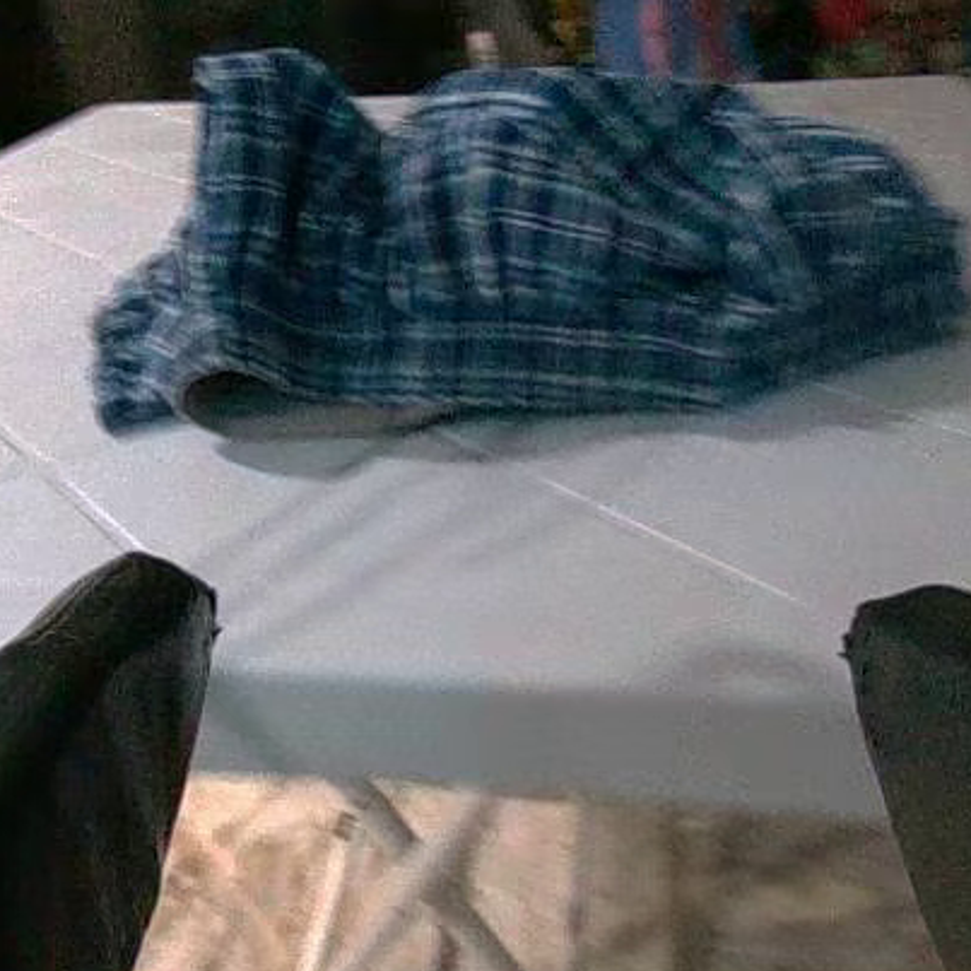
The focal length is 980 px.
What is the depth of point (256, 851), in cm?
106.1
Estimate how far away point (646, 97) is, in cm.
30.4
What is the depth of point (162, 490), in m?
0.295
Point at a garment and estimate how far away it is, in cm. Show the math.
Location: (538, 244)
Opposite edges: (169, 242), (962, 229)
Size in pixels = √((962 − 169)² + (242 − 229)²) = 793 px
Actual size ≈ 24.8 cm
Depth = focal length × actual size / size in pixels = 980 × 24.8 / 793 = 30.6 cm
